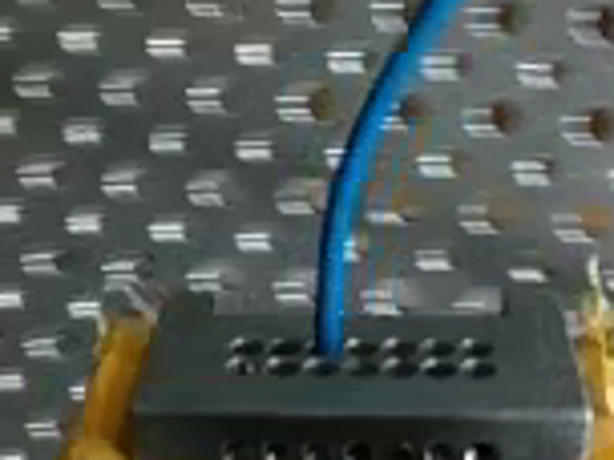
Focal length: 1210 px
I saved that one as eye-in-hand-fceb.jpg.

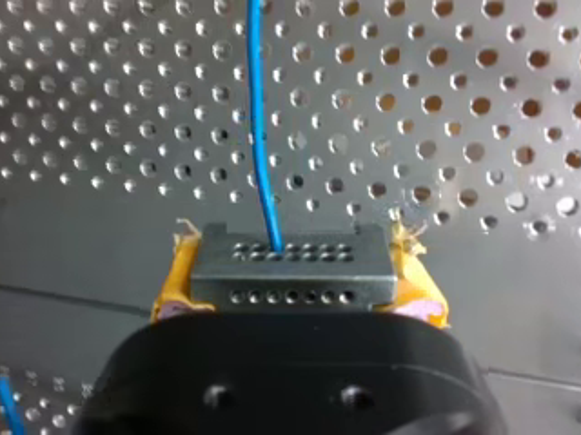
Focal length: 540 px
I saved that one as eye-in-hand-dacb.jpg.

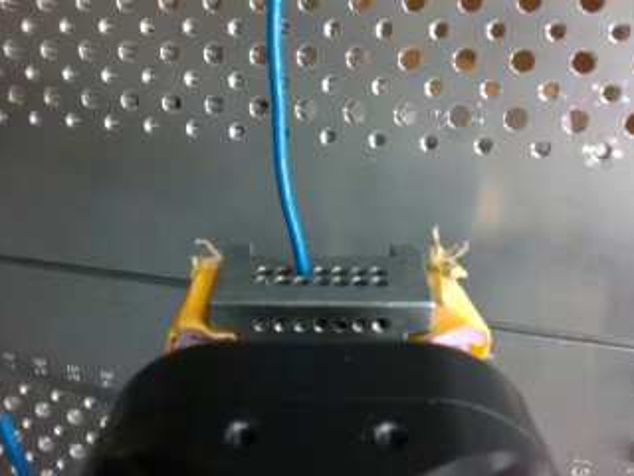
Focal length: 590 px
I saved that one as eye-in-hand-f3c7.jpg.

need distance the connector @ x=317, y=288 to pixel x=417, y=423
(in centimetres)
4.3 cm.

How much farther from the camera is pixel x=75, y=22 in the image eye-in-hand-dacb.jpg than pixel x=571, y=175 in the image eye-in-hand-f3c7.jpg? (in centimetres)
7.2 cm.

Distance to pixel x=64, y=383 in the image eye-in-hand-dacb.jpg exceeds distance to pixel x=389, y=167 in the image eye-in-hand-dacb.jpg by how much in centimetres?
7.4 cm.

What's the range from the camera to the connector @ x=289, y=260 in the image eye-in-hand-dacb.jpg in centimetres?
11.5 cm.

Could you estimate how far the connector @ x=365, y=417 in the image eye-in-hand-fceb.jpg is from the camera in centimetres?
10.8 cm.

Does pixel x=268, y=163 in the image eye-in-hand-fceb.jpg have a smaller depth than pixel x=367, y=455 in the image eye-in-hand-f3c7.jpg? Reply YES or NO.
NO.

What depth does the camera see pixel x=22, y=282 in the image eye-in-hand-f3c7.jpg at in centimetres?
30.1 cm.

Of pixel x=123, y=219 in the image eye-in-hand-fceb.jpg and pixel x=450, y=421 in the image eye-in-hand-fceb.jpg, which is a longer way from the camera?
Pixel x=123, y=219 in the image eye-in-hand-fceb.jpg.

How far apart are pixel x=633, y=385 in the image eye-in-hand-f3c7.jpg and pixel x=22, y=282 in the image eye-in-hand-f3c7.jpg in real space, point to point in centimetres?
27.9 cm.

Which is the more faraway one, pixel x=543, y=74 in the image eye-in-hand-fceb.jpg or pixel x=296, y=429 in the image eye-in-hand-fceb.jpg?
Pixel x=543, y=74 in the image eye-in-hand-fceb.jpg.

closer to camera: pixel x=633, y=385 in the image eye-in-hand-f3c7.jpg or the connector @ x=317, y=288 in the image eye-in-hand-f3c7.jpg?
The connector @ x=317, y=288 in the image eye-in-hand-f3c7.jpg.

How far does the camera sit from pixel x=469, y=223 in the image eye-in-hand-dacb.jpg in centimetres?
24.3 cm.

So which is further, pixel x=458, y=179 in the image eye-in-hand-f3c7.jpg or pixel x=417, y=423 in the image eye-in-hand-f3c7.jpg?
Pixel x=458, y=179 in the image eye-in-hand-f3c7.jpg.

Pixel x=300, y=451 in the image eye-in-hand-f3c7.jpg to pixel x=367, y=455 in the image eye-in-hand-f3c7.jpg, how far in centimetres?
0.8 cm.

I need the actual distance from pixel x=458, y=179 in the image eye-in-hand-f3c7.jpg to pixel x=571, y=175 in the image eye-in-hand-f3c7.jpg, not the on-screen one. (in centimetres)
4.0 cm.

